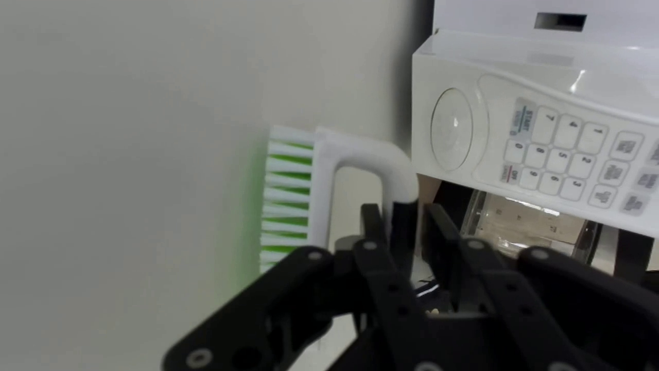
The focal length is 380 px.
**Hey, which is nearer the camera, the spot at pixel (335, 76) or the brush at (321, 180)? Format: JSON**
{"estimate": "brush at (321, 180)"}

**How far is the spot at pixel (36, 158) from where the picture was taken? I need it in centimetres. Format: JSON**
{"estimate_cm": 9.5}

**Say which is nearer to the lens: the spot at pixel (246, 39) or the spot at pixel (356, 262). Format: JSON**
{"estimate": "spot at pixel (356, 262)"}

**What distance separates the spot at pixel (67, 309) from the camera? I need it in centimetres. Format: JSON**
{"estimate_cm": 11.2}

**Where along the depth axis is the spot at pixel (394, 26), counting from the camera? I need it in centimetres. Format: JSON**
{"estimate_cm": 24.8}

